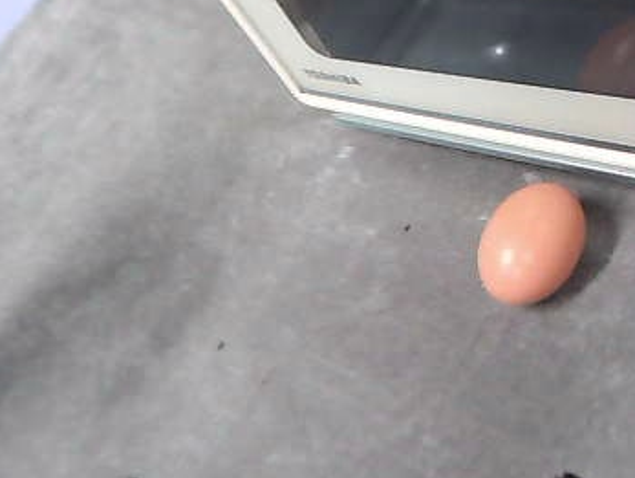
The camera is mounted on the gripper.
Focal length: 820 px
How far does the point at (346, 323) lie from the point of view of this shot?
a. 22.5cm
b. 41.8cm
b.
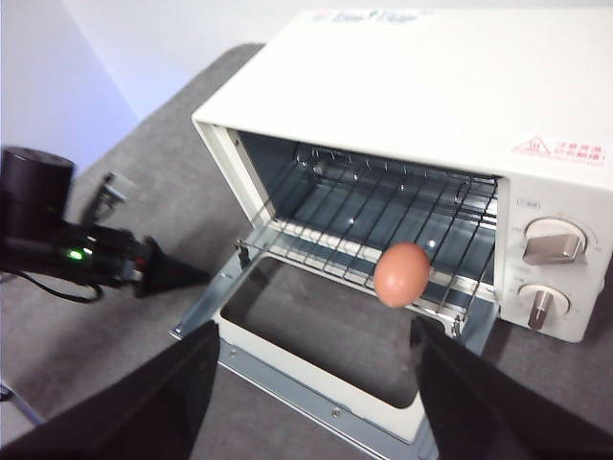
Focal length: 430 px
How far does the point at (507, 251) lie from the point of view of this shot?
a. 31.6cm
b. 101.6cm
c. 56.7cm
a.
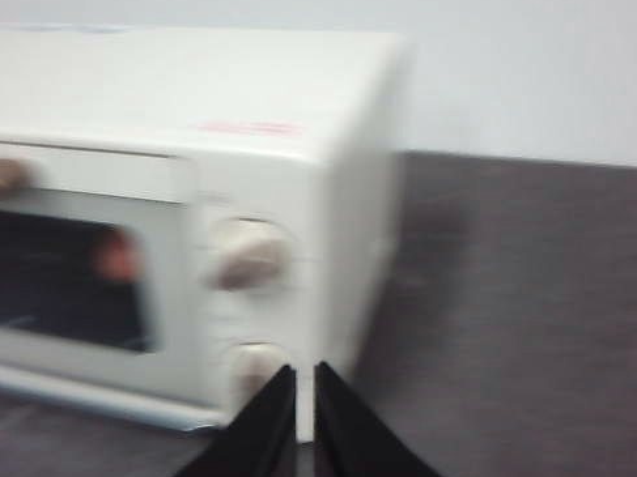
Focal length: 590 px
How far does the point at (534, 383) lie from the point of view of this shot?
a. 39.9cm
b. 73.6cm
a.
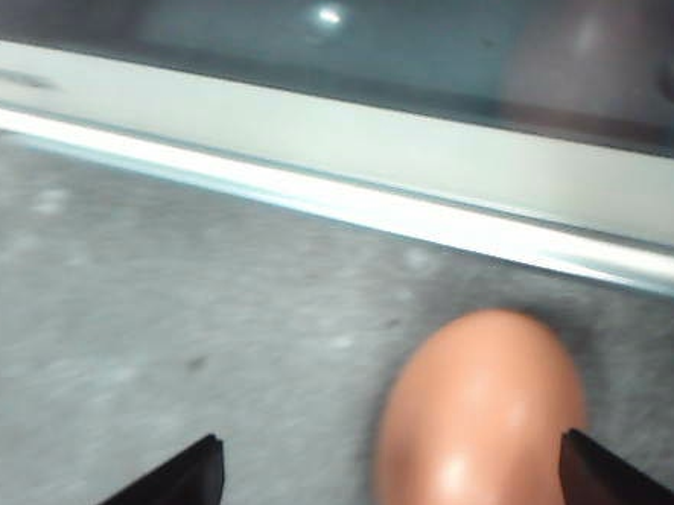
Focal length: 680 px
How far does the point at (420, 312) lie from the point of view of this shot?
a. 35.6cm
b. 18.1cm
b.
